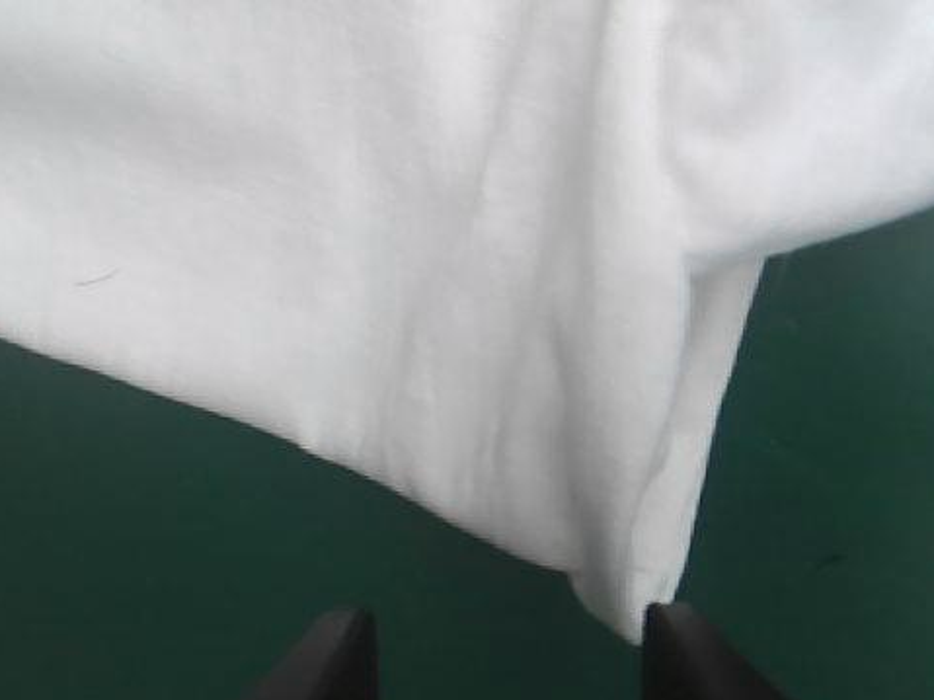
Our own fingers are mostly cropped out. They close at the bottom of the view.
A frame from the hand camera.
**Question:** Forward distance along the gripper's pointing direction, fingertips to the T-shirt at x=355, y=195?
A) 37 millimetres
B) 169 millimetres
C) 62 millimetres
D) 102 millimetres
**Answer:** C

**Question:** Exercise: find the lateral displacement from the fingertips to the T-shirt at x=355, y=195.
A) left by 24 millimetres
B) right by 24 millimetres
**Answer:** A

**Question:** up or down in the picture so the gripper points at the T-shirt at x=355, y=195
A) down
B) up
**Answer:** B

